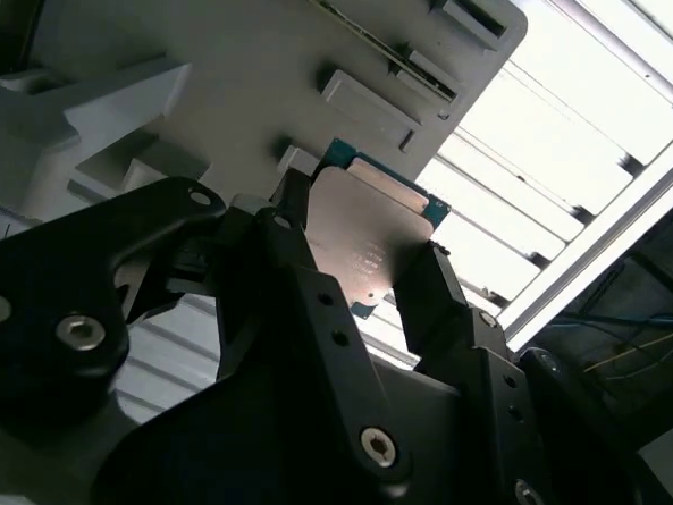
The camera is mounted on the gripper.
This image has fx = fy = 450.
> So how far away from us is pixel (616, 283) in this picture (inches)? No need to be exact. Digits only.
49
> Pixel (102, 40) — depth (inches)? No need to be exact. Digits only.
9
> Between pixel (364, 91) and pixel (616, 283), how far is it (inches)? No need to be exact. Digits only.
51
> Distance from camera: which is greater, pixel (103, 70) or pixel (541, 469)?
pixel (103, 70)
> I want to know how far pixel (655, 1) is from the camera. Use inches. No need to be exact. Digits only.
9
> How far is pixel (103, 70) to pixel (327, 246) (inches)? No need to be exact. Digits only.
7
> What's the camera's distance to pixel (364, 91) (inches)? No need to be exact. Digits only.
9
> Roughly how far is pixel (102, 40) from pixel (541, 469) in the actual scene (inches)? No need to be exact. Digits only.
11
